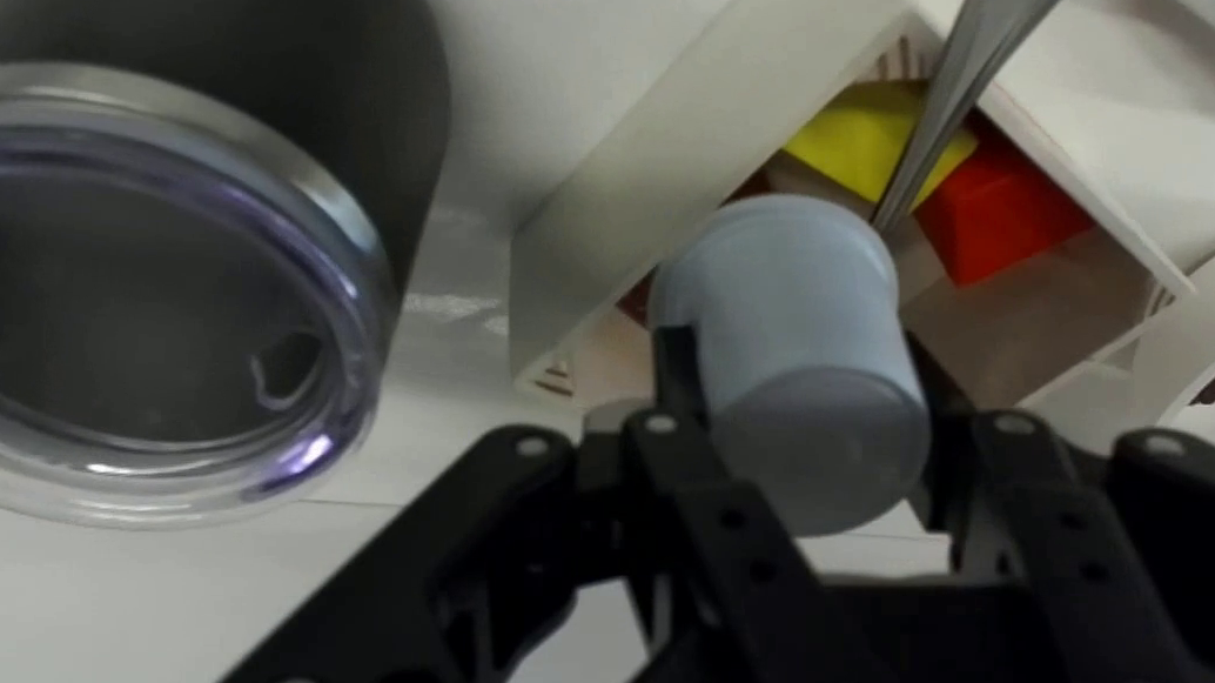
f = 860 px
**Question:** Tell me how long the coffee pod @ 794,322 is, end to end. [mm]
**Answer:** 66 mm.

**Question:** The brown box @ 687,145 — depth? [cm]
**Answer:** 21.4 cm.

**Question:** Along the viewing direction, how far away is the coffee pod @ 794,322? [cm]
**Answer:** 14.6 cm.

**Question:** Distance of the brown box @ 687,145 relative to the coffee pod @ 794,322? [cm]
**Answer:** 8.0 cm.

